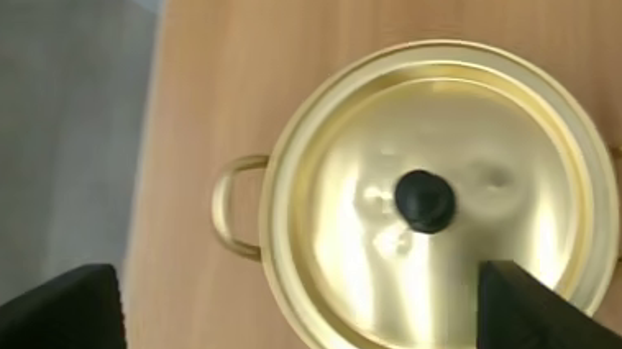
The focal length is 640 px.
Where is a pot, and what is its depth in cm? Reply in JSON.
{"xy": [424, 212], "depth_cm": 28.0}
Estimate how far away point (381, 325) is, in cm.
30.0
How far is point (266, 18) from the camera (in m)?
0.45
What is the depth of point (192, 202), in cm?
43.5
